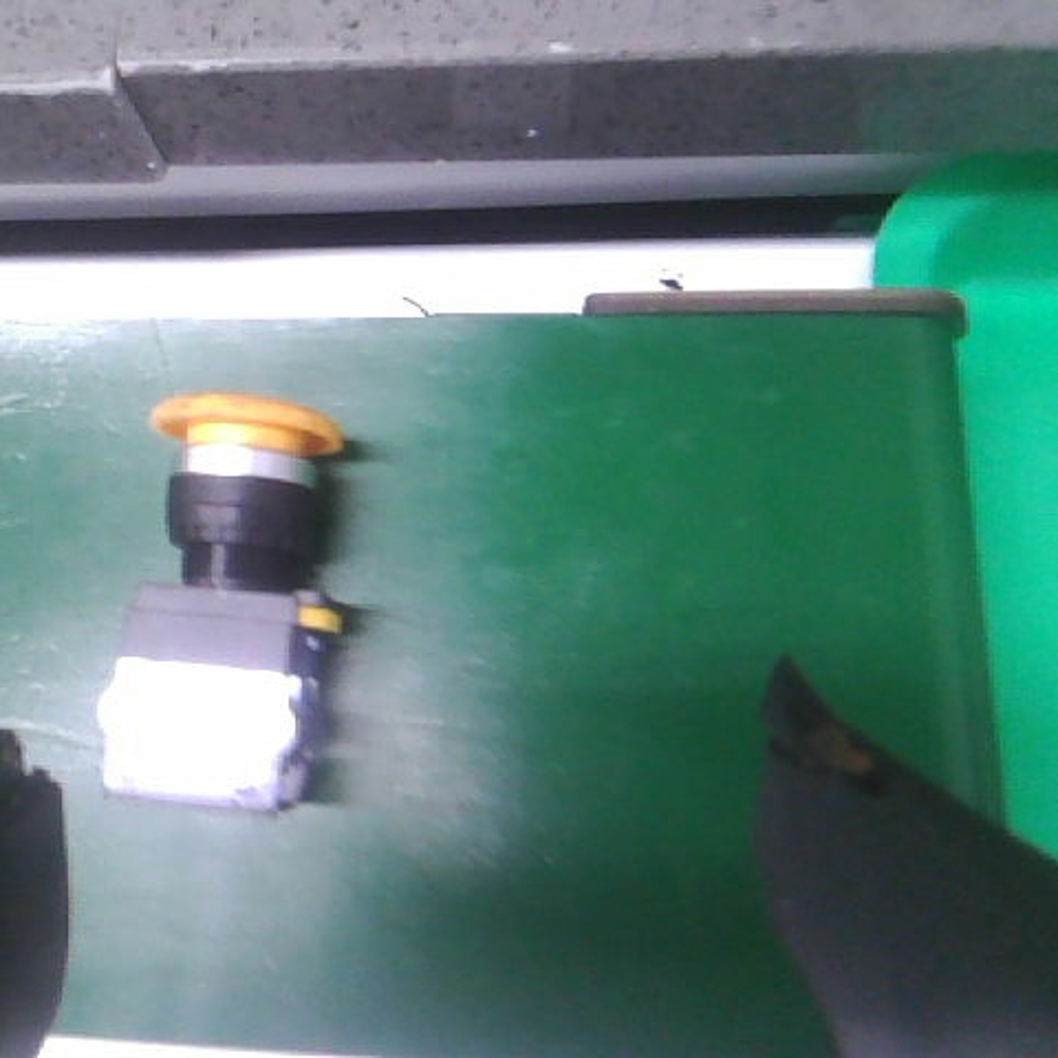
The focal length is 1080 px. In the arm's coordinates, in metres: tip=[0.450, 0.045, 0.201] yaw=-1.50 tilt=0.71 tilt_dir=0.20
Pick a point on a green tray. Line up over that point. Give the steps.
Green tray: at (995, 230)
Going straight down, the gripper lands at: (463, 840)
Offset right in the image: about 0.139 m
Offset up in the image: about 0.147 m
Image right, in the arm's axes = (cos(yaw), sin(yaw)) = (cos(-1.50), sin(-1.50)) = (0.071, -0.997)
Image up, in the arm's axes = (-sin(yaw), cos(yaw)) = (0.997, 0.071)
Move = offset right * image right + offset up * image up = 0.139 * (0.071, -0.997) + 0.147 * (0.997, 0.071) = (0.156, -0.128) m
New position = tip + move = (0.450, 0.045) + (0.156, -0.128) = (0.606, -0.083) m
Distance to move = sqrt(0.156^2 + (-0.128)^2) = 0.202 m
Lined up before the move (within 0.02 m)? 0.202 >= 0.02, so no
